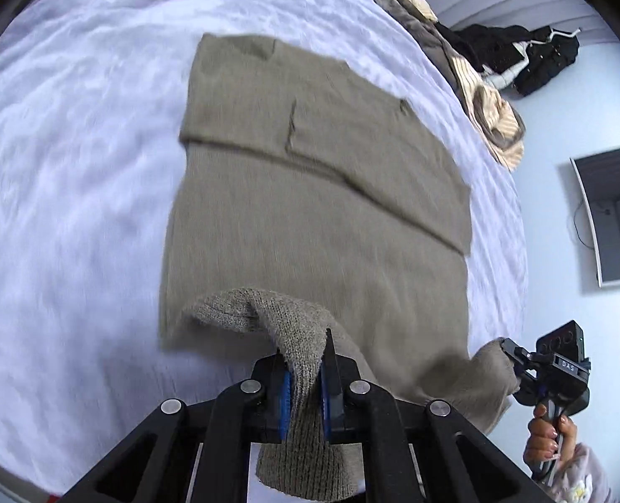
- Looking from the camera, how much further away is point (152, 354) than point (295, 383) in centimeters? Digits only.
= 6.0
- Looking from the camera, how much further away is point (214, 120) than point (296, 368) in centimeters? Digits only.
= 11.7
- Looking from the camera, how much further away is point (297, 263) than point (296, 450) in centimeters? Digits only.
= 13.4
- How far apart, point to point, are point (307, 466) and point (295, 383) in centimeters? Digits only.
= 3.6
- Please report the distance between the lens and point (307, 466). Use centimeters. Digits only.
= 7.3
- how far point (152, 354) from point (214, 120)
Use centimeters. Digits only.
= 19.9
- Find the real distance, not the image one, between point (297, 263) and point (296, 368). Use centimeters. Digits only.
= 12.9
